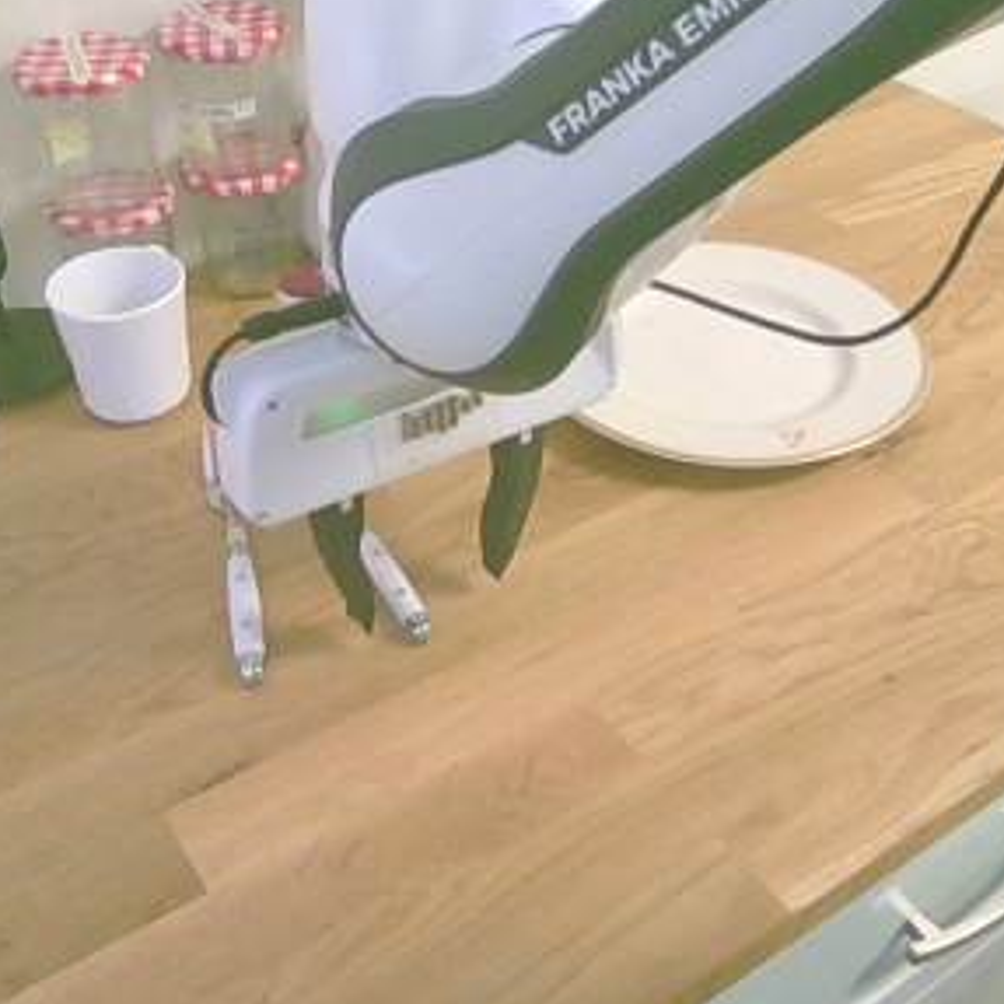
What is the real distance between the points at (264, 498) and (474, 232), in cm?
22.6
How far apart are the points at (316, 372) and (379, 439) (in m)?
0.052
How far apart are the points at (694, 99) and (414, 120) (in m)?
0.093
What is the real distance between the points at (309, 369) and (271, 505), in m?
0.066
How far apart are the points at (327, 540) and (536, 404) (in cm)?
11.7
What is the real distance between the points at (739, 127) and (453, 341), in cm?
11.3
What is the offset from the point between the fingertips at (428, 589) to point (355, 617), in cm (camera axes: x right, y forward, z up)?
-3.4, -3.5, -0.9
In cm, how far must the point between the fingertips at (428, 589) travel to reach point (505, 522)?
5.4
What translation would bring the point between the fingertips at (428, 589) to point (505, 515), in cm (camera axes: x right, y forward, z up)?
3.9, -1.3, 3.9
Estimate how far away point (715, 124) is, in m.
0.366
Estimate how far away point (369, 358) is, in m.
0.585
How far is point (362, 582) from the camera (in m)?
0.663
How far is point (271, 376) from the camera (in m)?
0.566
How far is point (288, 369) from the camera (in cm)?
56.9
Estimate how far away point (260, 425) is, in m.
0.572
